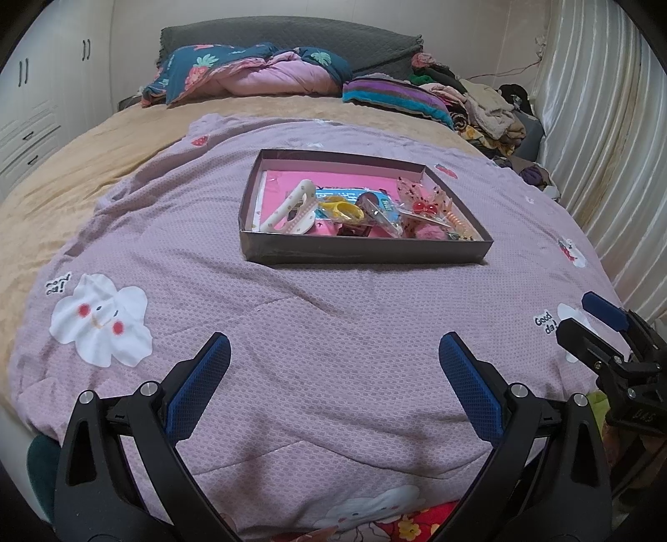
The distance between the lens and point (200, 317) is 194 mm.
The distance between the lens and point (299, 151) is 392 mm.
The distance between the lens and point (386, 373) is 187 mm.
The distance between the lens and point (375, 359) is 194 mm.
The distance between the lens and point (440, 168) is 541 mm.
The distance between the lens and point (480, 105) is 1369 mm.
